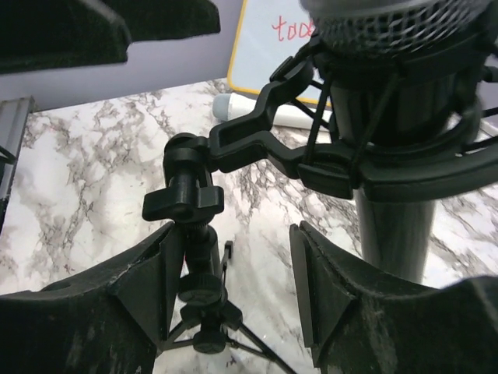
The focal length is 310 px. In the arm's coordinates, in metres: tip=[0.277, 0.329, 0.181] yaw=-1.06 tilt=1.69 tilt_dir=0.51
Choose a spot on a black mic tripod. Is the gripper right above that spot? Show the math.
Black mic tripod: pixel (191, 200)
Spot straight below the gripper: (240, 312)
Error right in the image ≈ -0.020 m
Error up in the image ≈ -0.008 m (measured in the arm's xy plane; from this camera angle, the point appears above the landing spot)
Image right, in the arm's axes = (cos(yaw), sin(yaw)) = (cos(-1.06), sin(-1.06)) = (0.489, -0.872)
Image up, in the arm's axes = (-sin(yaw), cos(yaw)) = (0.872, 0.489)
Move = error right · image right + error up · image up = -0.020 · (0.489, -0.872) + (-0.008) · (0.872, 0.489) = (-0.017, 0.014) m
New position = tip + move = (0.277, 0.329) + (-0.017, 0.014) = (0.260, 0.343) m
Length of the move = √((-0.017)² + 0.014²) = 0.022 m
Lined up (within 0.02 m)? 0.022 ≥ 0.02, so no
